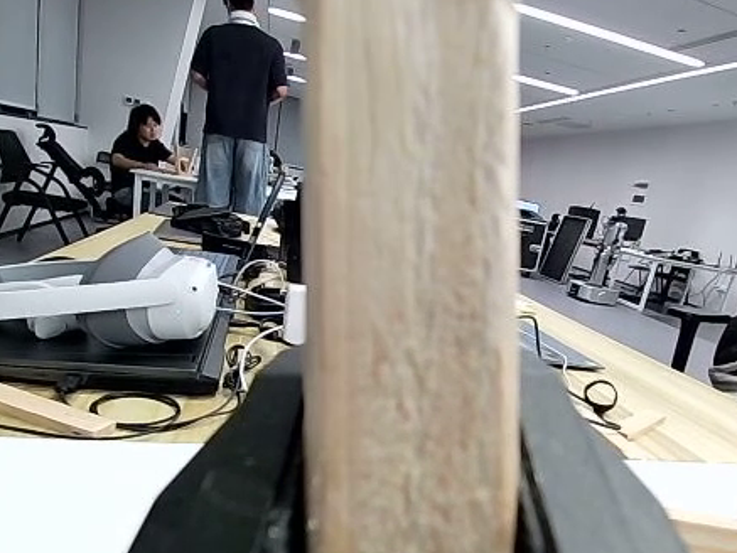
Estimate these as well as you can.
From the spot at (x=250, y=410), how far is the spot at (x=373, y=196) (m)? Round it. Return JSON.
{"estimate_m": 0.03}
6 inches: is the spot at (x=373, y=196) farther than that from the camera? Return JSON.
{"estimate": false}
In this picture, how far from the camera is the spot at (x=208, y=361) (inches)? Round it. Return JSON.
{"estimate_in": 21}
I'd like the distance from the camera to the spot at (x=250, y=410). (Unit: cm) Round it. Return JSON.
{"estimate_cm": 7}
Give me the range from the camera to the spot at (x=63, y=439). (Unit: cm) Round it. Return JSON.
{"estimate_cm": 41}
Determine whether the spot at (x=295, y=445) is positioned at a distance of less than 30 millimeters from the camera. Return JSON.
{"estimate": false}
